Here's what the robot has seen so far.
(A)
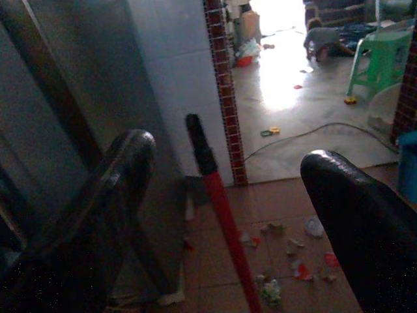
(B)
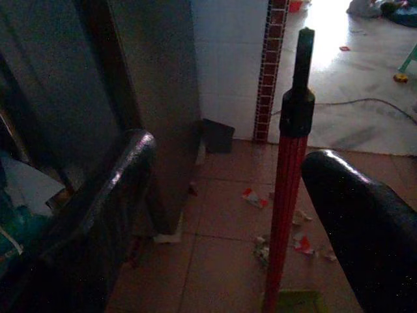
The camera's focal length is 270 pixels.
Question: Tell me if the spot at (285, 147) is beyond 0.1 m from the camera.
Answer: Yes.

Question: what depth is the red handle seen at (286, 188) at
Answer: 0.241 m.

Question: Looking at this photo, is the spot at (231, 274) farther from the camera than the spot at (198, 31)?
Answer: No.

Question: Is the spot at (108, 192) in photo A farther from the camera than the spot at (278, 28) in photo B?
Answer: No.

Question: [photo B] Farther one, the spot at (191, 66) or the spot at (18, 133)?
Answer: The spot at (191, 66).

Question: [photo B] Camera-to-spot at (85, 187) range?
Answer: 0.069 m.

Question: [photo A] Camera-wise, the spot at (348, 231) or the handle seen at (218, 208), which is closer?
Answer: The spot at (348, 231).

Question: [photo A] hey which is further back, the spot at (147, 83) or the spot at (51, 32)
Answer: The spot at (147, 83).

